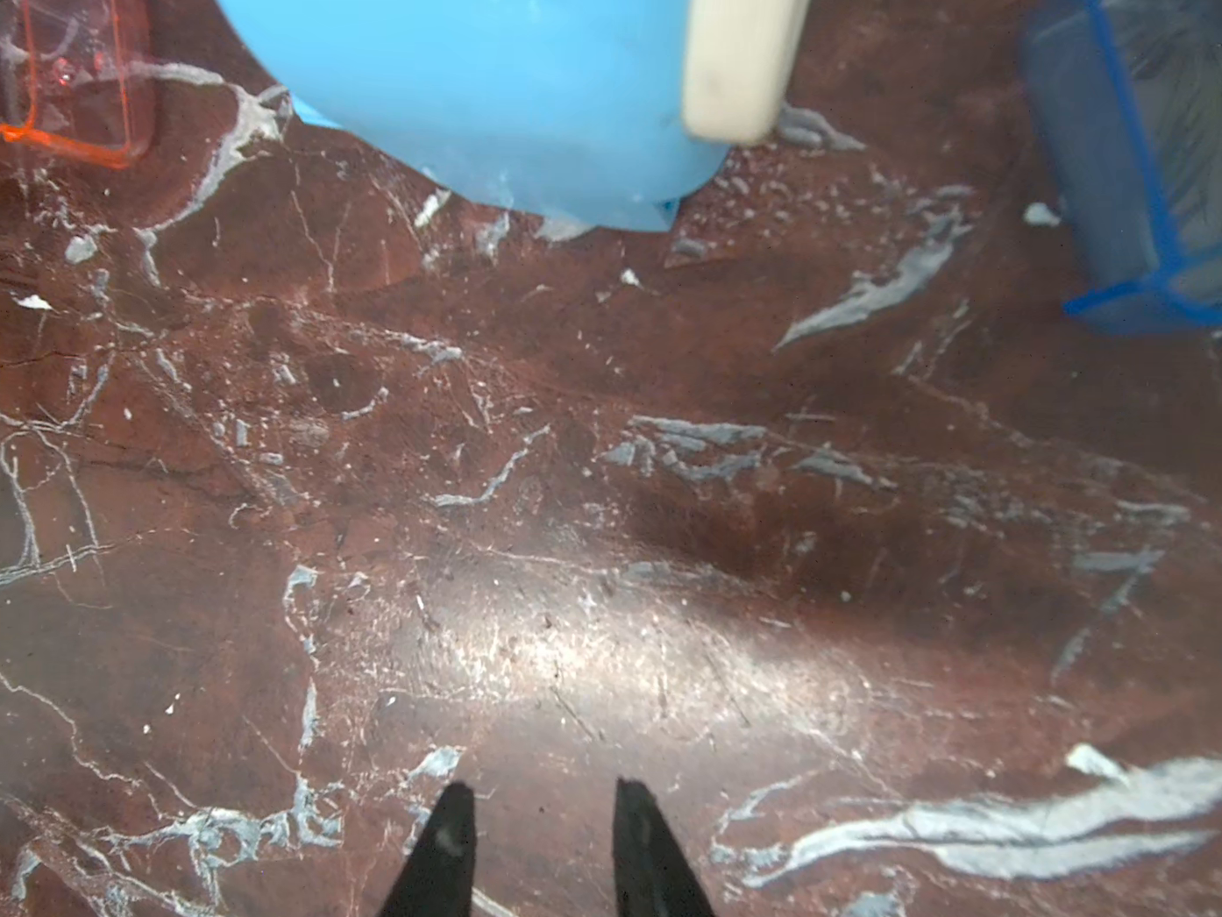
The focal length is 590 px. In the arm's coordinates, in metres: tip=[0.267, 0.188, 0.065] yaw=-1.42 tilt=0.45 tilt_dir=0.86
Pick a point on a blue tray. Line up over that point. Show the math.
Blue tray: at (1216, 138)
Where the gripper would land: (611, 663)
Error right in the image: about 0.101 m
Error up in the image: about 0.102 m
Image right, in the arm's axes = (cos(yaw), sin(yaw)) = (cos(-1.42), sin(-1.42)) = (0.150, -0.989)
Image up, in the arm's axes = (-sin(yaw), cos(yaw)) = (0.989, 0.150)
Move = error right * image right + error up * image up = 0.101 * (0.150, -0.989) + 0.102 * (0.989, 0.150) = (0.116, -0.085) m
New position = tip + move = (0.267, 0.188) + (0.116, -0.085) = (0.383, 0.103) m
Length of the move = sqrt(0.116^2 + (-0.085)^2) = 0.144 m
Lined up to begin with (within 0.02 m)? 0.144 >= 0.02, so no
